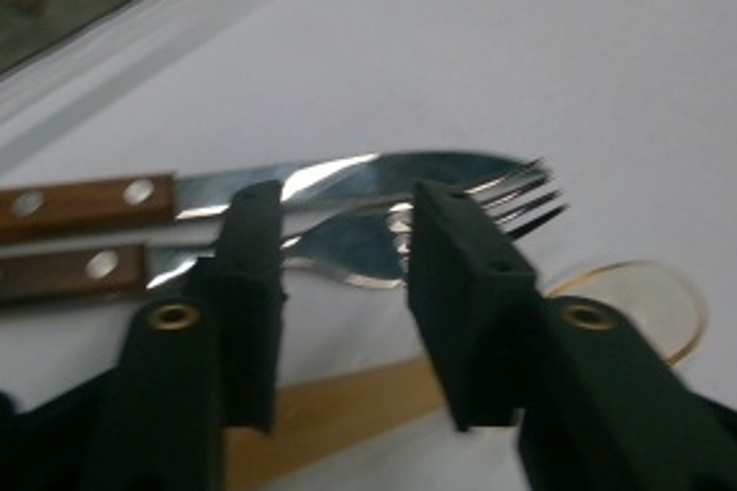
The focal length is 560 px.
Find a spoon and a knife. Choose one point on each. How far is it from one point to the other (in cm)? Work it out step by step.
Spoon: pixel (640, 294), depth ~ 15.0 cm
Knife: pixel (73, 199), depth ~ 14.5 cm
Offset in the image plane ~ 15.3 cm
Depth offset = 15.0 - 14.5 = 0.5 cm
Total distance = sqrt(offset in the image plane**2 + depth offset**2) = sqrt(15.3**2 + 0.5**2) = 15.3 cm
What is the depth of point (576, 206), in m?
0.164
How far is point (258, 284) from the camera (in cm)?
7.4
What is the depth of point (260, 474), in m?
0.101
